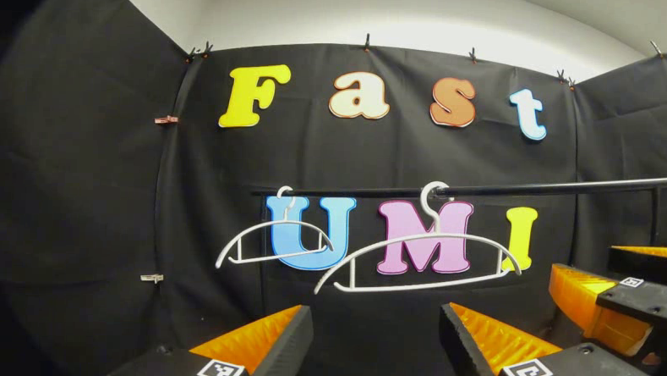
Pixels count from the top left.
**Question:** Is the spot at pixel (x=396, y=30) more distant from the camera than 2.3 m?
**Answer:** no

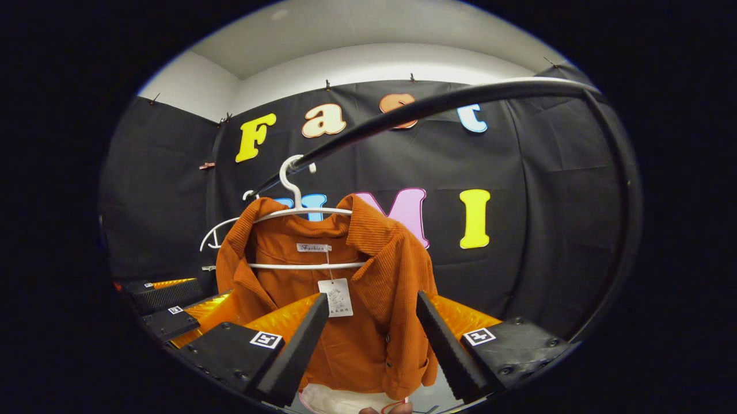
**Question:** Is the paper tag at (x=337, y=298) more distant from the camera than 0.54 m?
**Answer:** no

